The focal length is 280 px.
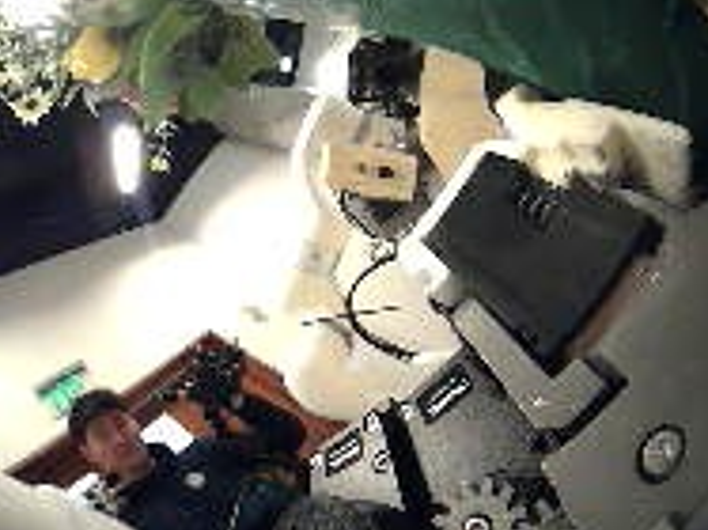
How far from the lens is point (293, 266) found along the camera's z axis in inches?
18.14

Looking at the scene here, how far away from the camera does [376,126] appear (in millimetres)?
400

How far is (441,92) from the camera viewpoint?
14.4 centimetres

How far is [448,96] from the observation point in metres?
0.145

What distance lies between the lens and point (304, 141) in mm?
391

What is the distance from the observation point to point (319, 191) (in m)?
0.414

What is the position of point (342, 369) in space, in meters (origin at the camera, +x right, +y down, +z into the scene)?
(-0.016, 0.187, 0.510)

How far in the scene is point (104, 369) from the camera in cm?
114.2

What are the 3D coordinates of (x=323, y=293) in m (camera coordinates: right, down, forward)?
(-0.049, 0.048, 0.482)

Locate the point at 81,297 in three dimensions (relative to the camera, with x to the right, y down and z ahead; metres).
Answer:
(-1.861, 0.290, 1.431)

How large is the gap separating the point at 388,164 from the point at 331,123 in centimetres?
28.9

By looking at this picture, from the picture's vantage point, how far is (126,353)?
1.292 meters

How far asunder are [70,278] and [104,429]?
1892 millimetres

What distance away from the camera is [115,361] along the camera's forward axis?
47.86 inches

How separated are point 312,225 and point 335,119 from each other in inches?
6.40
